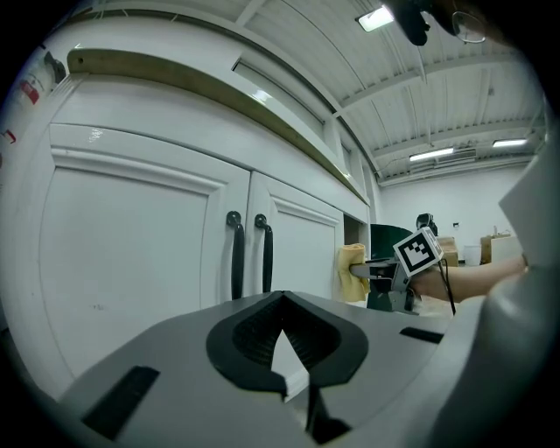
**Which sits closer to the camera, the spot at (276, 134) or the spot at (199, 118), in this frame? Reply in plain English.**
The spot at (199, 118) is nearer.

**is the camera less than 10cm away from the spot at (320, 224)**
nope

**Quick one: depth of the spot at (159, 262)? Reply in plain English.**
9.9cm, roughly.

**How far away from the viewer does the spot at (380, 180) sit? Reply in plain English.**
It's 404.9cm away.

**Which is nearest the camera out of the spot at (171, 259) and the spot at (352, 128)? Reply in plain English.**
The spot at (171, 259), I think.

